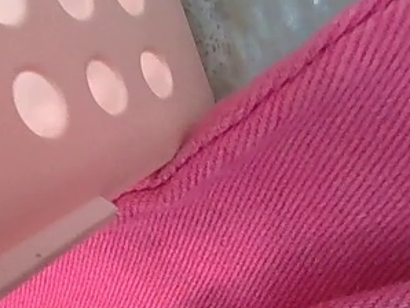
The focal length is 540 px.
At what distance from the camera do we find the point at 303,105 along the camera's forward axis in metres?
0.107

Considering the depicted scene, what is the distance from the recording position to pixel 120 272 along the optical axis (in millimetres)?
133

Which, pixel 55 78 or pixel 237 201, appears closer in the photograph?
pixel 55 78

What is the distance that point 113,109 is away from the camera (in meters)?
0.085

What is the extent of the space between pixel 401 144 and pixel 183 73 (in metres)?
0.043

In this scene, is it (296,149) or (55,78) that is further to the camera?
(296,149)

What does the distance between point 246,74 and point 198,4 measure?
17 mm

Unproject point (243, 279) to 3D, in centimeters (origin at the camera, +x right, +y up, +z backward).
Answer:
(0.8, -2.8, -12.2)

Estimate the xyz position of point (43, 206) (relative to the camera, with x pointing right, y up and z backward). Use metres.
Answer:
(-0.020, -0.006, -0.064)

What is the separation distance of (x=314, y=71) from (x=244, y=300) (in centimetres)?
5.3

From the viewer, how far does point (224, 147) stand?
11.4 centimetres

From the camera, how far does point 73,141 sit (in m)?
0.073

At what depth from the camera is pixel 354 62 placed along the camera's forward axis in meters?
0.102

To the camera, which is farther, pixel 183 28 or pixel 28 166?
pixel 183 28

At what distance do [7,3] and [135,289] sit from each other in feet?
0.281

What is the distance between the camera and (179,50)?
0.112 metres

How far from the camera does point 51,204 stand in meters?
0.065
